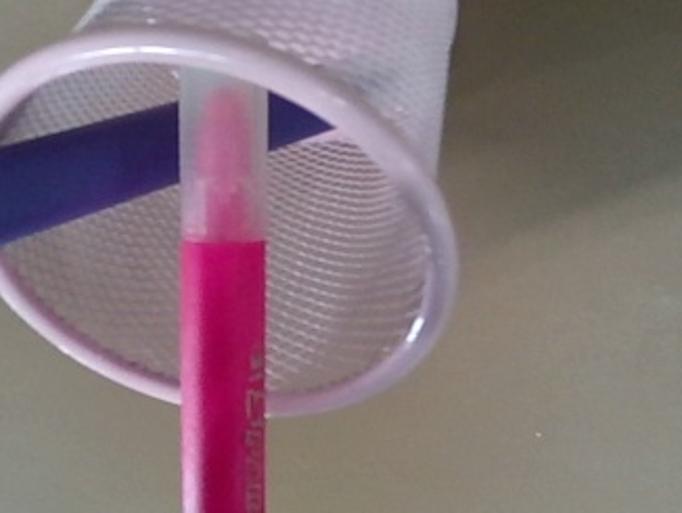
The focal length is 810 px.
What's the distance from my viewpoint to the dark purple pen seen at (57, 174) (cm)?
13.1 cm
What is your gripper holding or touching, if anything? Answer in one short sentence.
My gripper's fingers aren't visible, so I can't tell whether it is holding or touching anything.
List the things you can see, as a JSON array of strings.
["pale pink mesh cup", "magenta pen with a clear cap", "dark blue-purple pen-like object", "plain greyish surface"]
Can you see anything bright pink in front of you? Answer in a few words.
Yes, there is.
